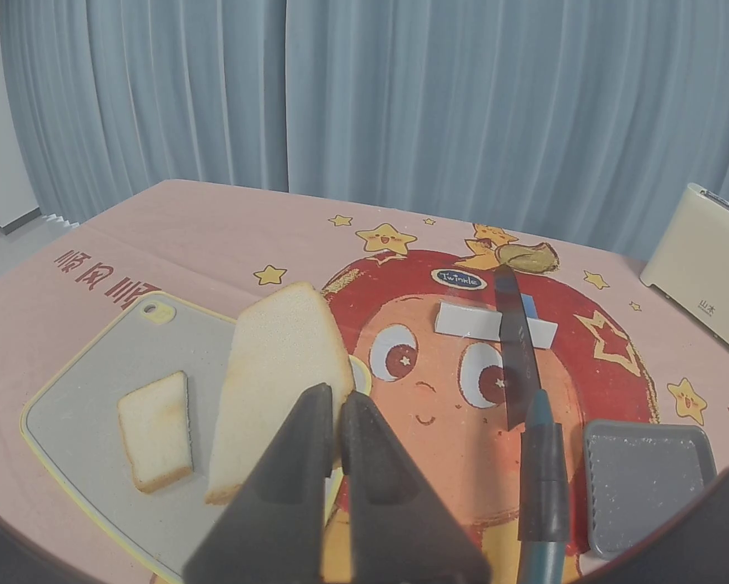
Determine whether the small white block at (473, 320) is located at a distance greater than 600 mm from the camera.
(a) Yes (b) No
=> b
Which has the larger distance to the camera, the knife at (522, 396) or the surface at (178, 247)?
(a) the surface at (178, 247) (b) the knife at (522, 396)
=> a
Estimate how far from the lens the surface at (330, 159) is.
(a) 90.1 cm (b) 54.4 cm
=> a
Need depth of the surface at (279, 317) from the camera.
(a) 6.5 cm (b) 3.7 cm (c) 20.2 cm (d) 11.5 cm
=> d
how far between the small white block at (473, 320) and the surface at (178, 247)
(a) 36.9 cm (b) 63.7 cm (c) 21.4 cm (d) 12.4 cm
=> a
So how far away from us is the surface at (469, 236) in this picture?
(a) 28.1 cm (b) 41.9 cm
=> b
